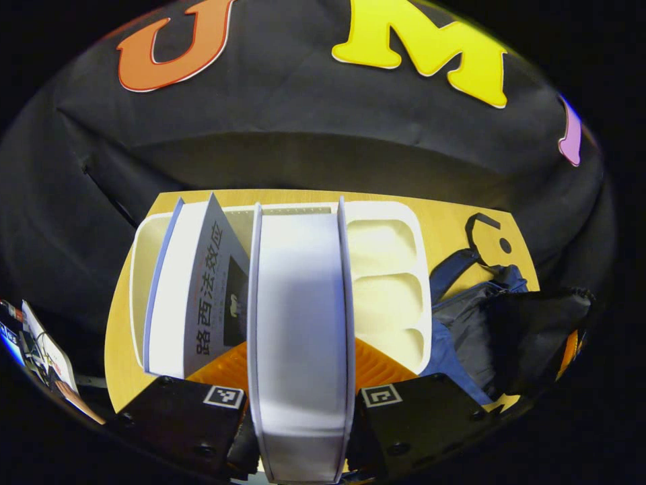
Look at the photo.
3D dist the spot at (423, 380) to the spot at (480, 285) ... 38.3 centimeters
camera range gap the spot at (164, 160) over the spot at (254, 359) ... 29.2 centimeters
the spot at (423, 380) or the spot at (480, 285) in front ... the spot at (423, 380)
depth order the spot at (344, 275) vs the spot at (263, 188) - farther ... the spot at (263, 188)
the spot at (222, 151) distance from viewpoint ... 36.9 centimeters
